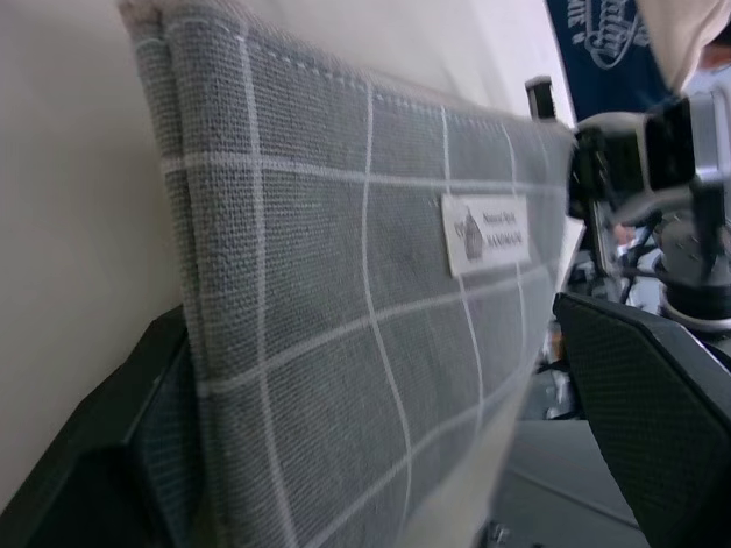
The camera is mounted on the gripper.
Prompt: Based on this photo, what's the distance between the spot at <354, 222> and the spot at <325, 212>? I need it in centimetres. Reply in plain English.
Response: Measured point to point, the spot at <354, 222> and the spot at <325, 212> are 1.0 cm apart.

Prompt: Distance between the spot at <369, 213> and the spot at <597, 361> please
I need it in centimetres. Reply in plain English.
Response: Measured in 3D, the distance from the spot at <369, 213> to the spot at <597, 361> is 5.4 cm.

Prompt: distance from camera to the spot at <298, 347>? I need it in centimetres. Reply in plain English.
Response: The range from the camera to the spot at <298, 347> is 8.1 cm.

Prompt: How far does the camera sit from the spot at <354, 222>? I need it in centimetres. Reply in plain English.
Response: Seen from the camera, the spot at <354, 222> lies at a depth of 9.7 cm.

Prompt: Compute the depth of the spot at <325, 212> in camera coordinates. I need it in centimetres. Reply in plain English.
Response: The spot at <325, 212> sits 8.9 cm from the camera.

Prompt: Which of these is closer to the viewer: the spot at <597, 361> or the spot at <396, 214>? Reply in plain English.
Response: Of the two, the spot at <597, 361> and the spot at <396, 214>, the one nearest the camera is the spot at <597, 361>.

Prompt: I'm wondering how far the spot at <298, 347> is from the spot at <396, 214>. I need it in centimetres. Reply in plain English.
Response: Measured in 3D, the distance from the spot at <396, 214> to the spot at <298, 347> is 4.4 cm.

